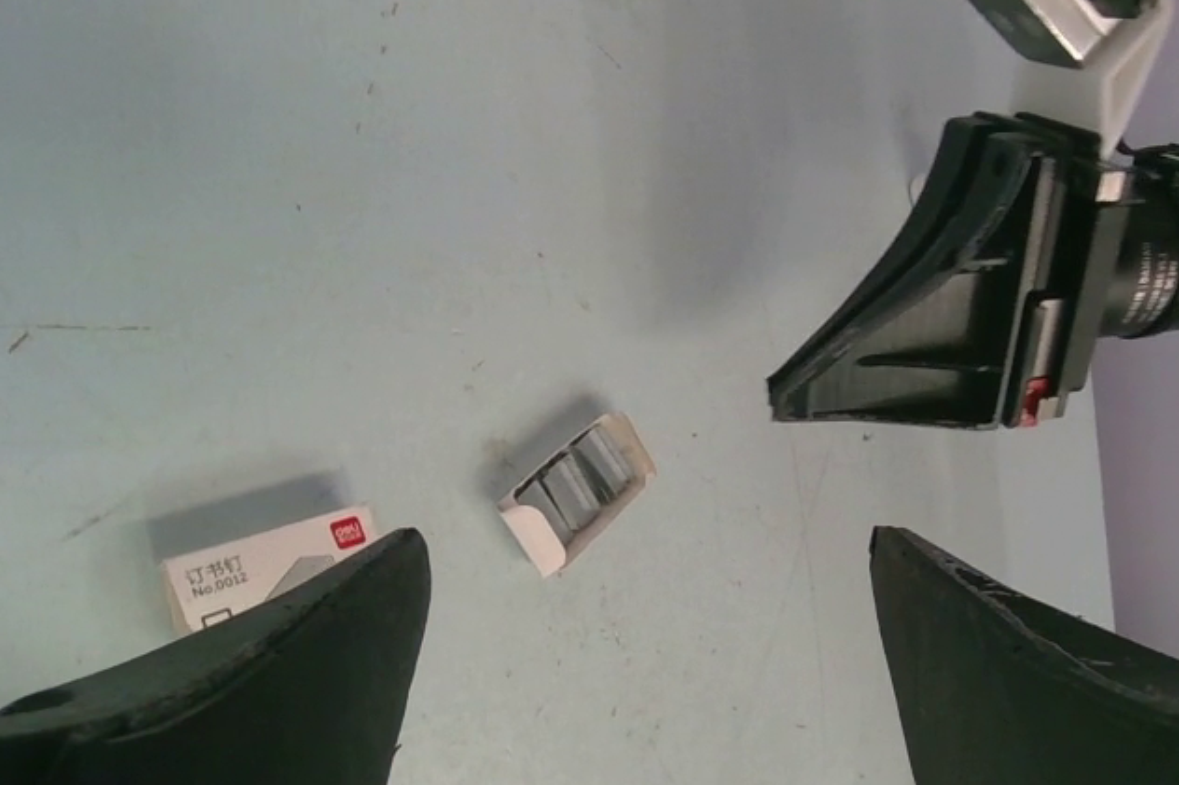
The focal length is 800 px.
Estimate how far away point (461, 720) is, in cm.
27.1
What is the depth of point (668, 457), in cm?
34.4
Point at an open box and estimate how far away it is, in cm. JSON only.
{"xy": [527, 530], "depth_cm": 27.4}
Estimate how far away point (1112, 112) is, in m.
0.245
